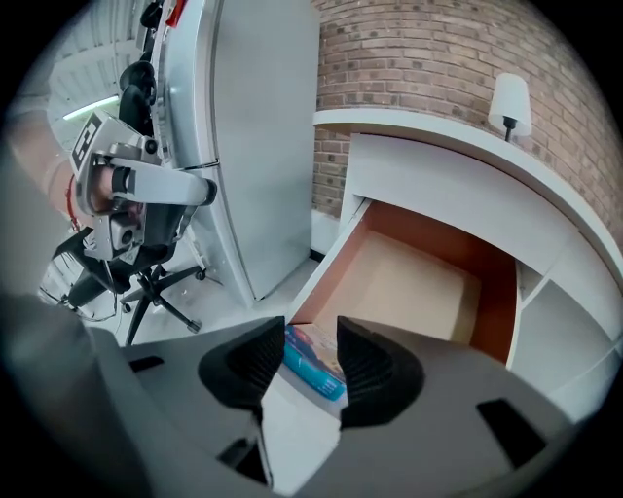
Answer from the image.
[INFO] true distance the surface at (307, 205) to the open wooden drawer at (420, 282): 67.5 centimetres
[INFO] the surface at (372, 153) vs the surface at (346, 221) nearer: The surface at (372, 153)
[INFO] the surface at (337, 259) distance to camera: 21.1 centimetres
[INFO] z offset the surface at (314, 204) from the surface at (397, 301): 65.6 centimetres
